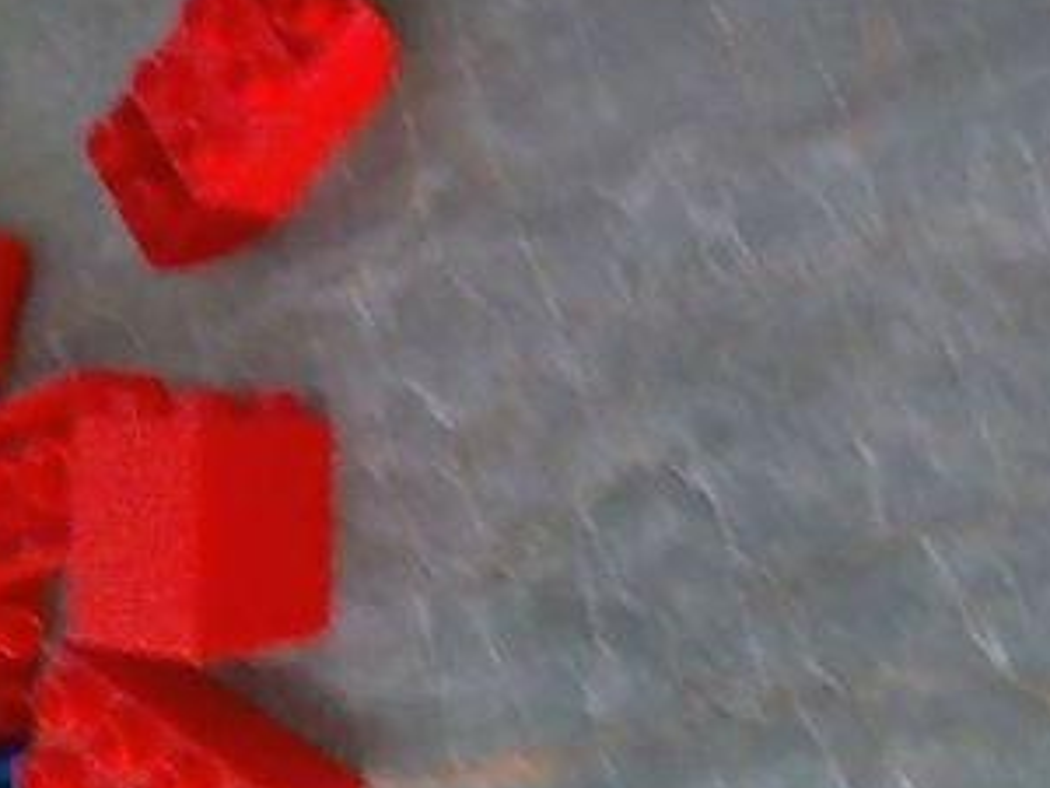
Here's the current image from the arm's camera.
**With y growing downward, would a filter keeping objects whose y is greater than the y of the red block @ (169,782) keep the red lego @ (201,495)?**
no

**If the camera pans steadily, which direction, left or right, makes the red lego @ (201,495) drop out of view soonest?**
right

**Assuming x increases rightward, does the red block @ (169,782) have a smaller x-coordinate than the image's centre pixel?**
yes

